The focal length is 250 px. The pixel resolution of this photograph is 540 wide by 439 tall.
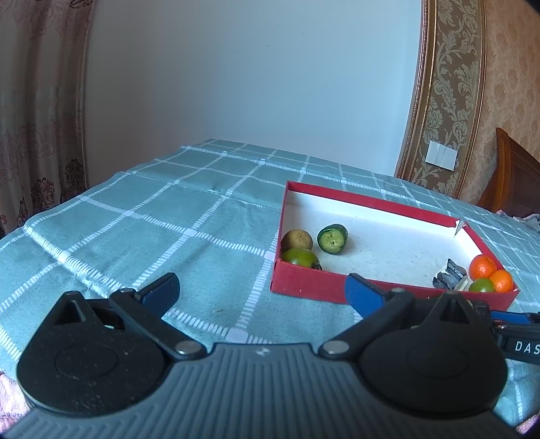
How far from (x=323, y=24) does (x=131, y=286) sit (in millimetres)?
915

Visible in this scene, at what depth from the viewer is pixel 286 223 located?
304 mm

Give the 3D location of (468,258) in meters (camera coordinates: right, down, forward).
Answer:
(0.321, 0.069, 0.289)

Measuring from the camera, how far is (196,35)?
2.230 feet

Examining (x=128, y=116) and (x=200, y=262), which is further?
(x=128, y=116)

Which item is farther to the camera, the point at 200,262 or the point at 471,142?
the point at 471,142

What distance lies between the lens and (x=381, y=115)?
2.621 feet

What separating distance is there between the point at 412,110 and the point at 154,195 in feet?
2.800

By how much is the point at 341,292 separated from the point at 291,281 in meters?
0.042

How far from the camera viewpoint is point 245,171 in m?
0.473

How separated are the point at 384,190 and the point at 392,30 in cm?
66.5

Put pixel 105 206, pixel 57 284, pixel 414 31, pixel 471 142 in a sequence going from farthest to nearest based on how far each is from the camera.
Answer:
pixel 471 142 → pixel 414 31 → pixel 105 206 → pixel 57 284

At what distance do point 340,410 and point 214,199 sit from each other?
31.8 centimetres

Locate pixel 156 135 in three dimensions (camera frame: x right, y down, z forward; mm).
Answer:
(-385, -285, 824)

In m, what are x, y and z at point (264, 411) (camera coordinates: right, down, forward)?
(0.000, 0.040, 0.039)

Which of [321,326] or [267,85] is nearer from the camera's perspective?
[321,326]

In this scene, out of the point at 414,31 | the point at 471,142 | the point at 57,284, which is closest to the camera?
the point at 57,284

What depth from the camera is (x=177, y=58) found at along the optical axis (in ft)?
2.332

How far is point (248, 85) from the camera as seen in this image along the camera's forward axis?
766 mm

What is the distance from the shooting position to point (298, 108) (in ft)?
2.625

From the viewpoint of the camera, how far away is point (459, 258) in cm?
28.5

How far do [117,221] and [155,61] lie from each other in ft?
2.408

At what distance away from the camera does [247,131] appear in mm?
834
